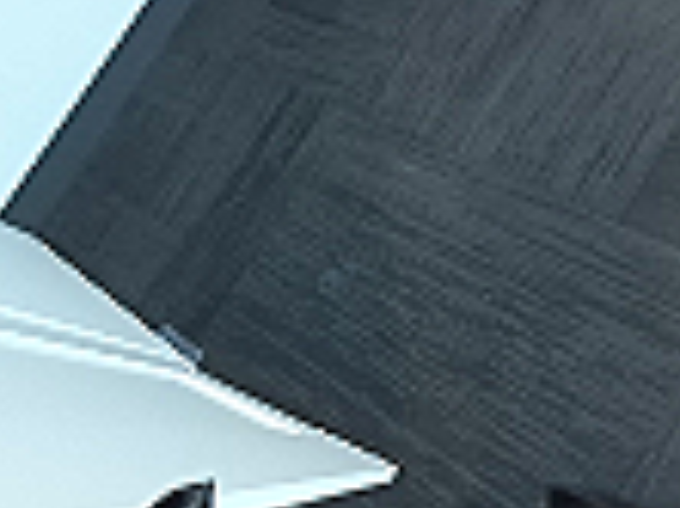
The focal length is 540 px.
From the viewpoint of this photo, point [474, 468] is twenty-nine inches away.
Point [523, 468] lies at a distance from point [150, 107] of about forty inches.
Straight-line distance, point [52, 39] to point [548, 205]: thirty-nine inches.
From the lens, point [523, 468] is about twenty-nine inches away.
